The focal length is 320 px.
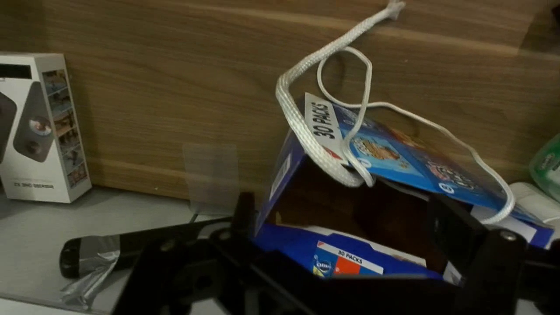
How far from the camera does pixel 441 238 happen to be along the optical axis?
14.6cm

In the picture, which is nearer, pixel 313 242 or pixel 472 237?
pixel 472 237

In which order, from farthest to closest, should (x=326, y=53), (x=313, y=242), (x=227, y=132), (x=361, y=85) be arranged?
(x=227, y=132) → (x=361, y=85) → (x=326, y=53) → (x=313, y=242)

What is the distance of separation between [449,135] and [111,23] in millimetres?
531

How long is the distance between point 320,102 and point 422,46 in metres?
0.16

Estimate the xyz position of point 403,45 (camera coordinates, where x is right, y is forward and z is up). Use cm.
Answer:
(17.0, 44.6, 15.8)

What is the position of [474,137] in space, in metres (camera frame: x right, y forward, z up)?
(0.293, 0.488, 0.034)

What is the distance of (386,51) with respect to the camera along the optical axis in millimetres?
452

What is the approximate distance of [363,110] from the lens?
436 mm

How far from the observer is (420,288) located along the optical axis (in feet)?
0.30

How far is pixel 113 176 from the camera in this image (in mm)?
583

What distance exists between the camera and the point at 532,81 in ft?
1.47

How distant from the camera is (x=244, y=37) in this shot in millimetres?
463

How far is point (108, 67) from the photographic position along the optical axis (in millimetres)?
499

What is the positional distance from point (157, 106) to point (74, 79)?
135mm

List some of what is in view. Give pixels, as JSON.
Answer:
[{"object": "thick braided cord", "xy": [297, 120]}, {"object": "thinner cord", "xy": [442, 131]}]

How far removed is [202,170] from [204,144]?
5.0 cm

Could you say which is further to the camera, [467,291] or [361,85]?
[361,85]
